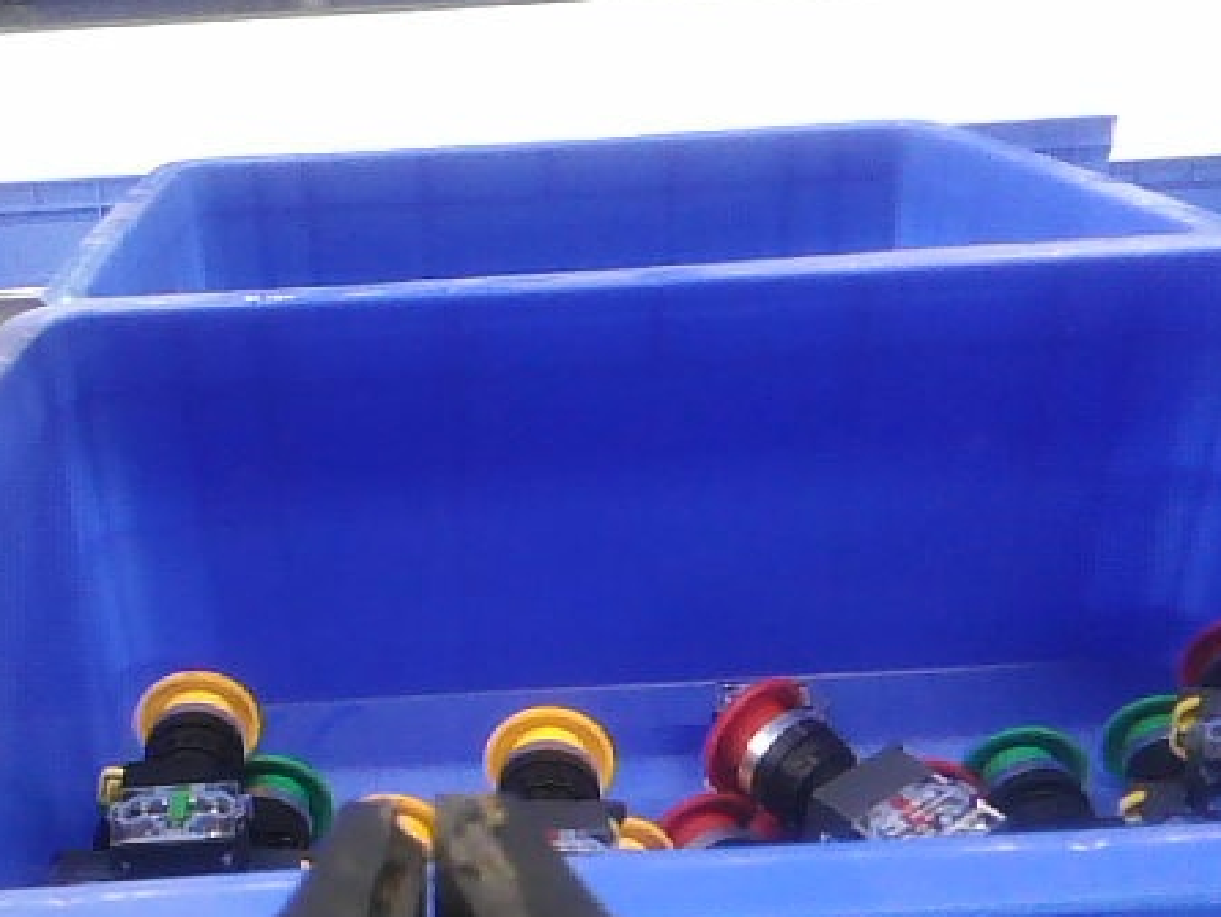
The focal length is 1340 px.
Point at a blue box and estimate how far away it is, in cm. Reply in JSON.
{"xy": [754, 195], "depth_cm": 76.0}
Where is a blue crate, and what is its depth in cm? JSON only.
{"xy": [959, 483], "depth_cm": 48.2}
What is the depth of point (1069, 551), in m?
0.495
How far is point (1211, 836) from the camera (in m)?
0.177
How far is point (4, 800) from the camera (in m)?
0.367
